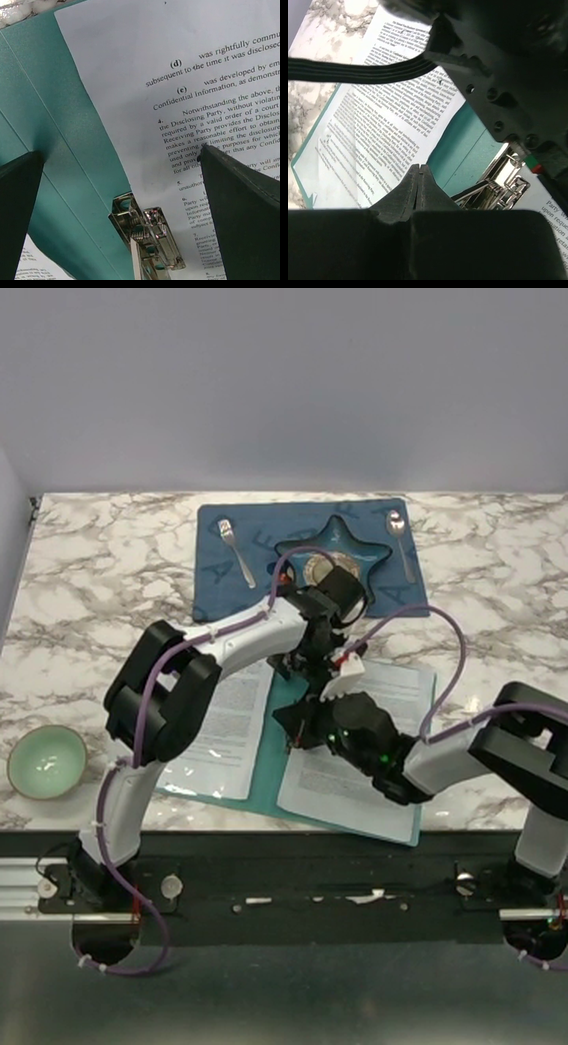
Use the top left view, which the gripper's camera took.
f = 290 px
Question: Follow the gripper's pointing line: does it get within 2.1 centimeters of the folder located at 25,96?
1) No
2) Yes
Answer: 1

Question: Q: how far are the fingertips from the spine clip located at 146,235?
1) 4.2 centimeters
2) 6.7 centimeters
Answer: 2

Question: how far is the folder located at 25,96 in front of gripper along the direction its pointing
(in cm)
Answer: 1.0 centimeters

